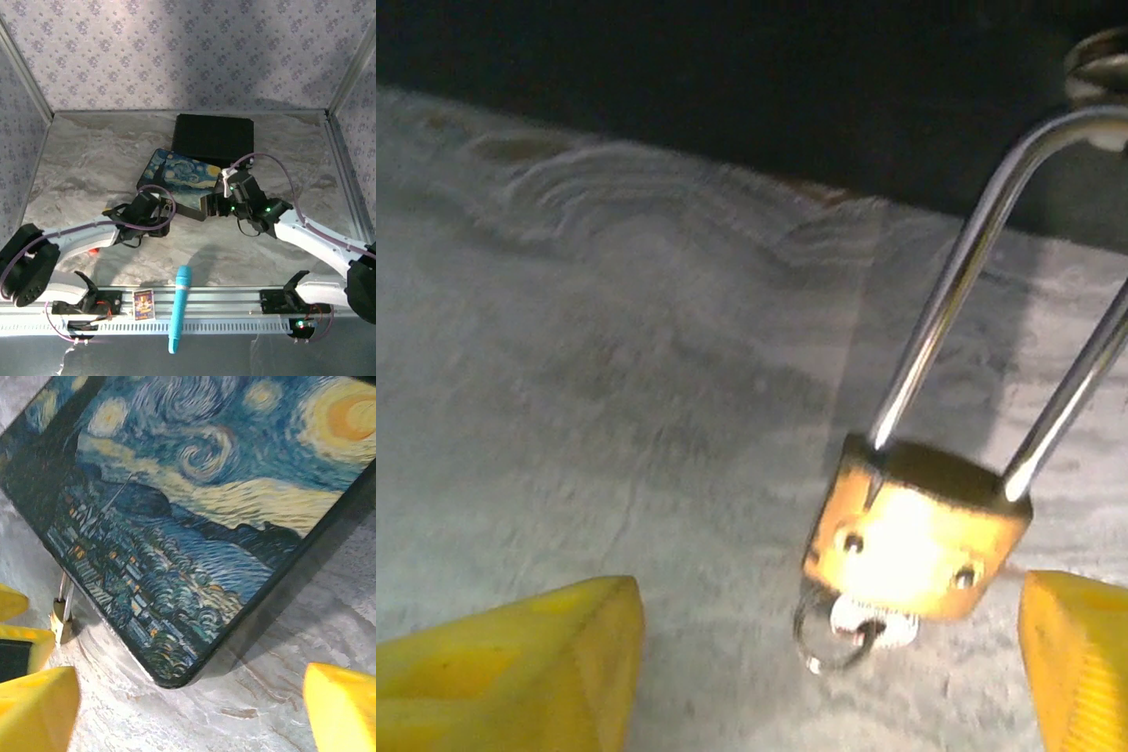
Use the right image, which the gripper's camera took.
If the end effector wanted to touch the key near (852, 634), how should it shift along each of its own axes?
The fingertips need to go 4 mm to the right, 20 mm down and 13 mm forward.
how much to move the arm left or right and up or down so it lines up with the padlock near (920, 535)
Shift 14 mm to the right and 11 mm up.
